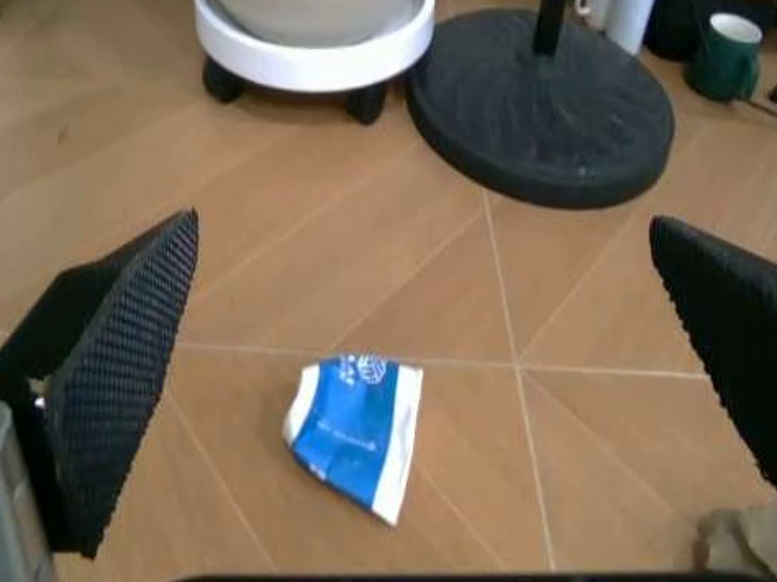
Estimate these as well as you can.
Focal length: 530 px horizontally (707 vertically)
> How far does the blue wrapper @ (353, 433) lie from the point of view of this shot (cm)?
46.6
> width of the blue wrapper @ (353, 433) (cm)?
11.1
